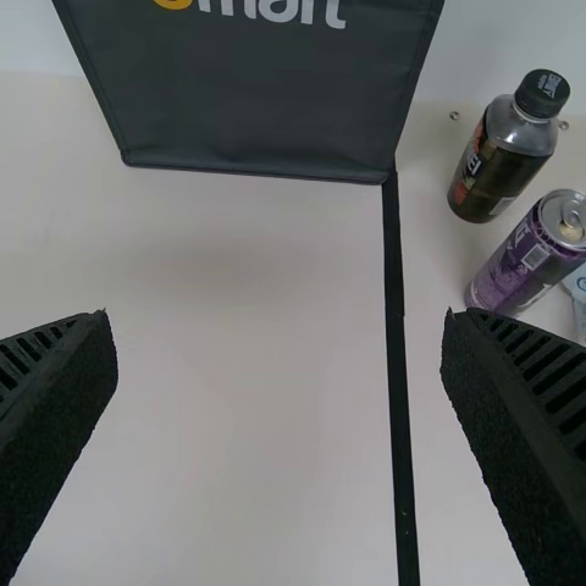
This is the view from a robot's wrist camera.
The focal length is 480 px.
To move the purple can seen at (x=565, y=226) to the centre of the picture, should it be slid left or right?

left

With pixel x increasing to the right, is the image centre's x minus the bottle seen at (x=512, y=143)'s x-coordinate positive or negative?

negative

